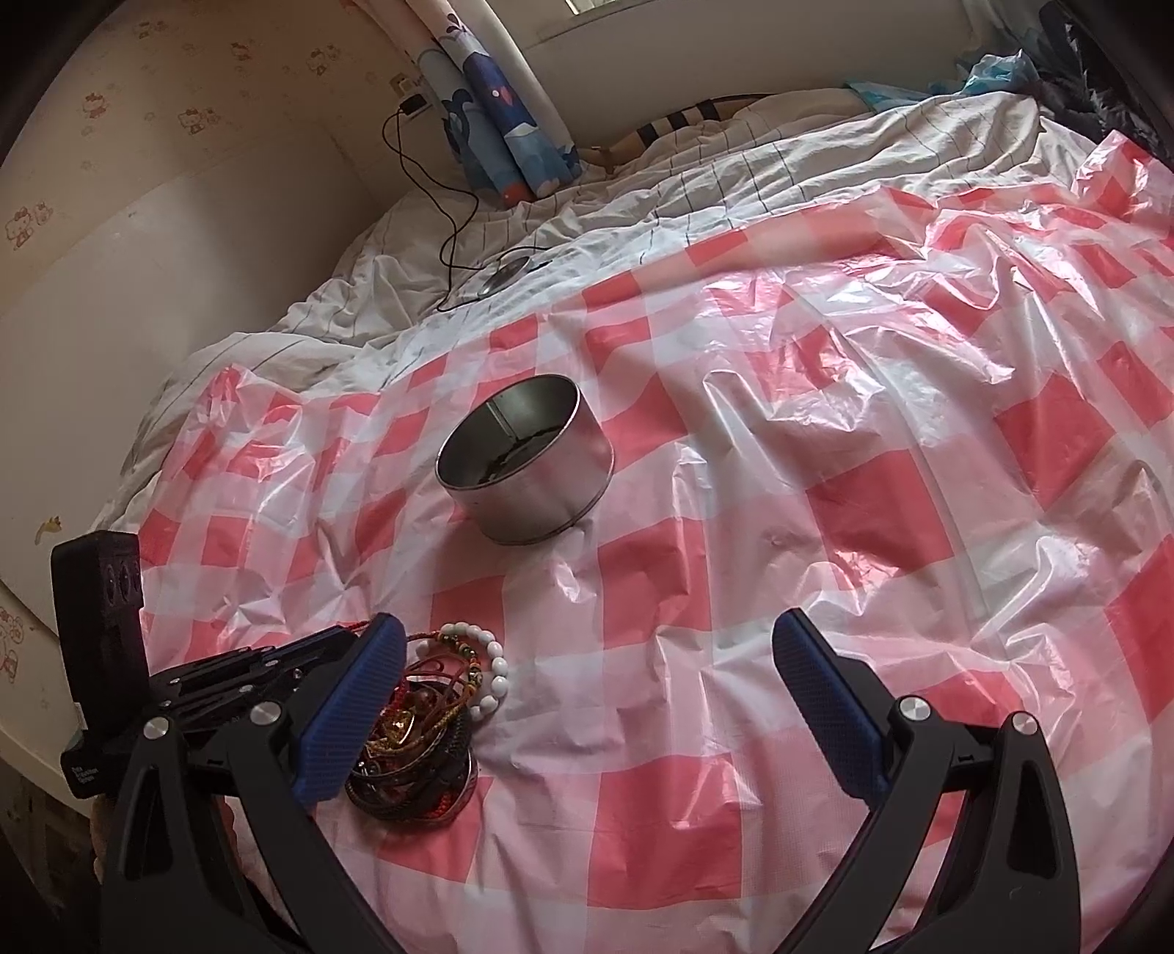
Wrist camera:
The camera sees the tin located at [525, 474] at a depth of 224 mm.
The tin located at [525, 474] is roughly 89 mm across.
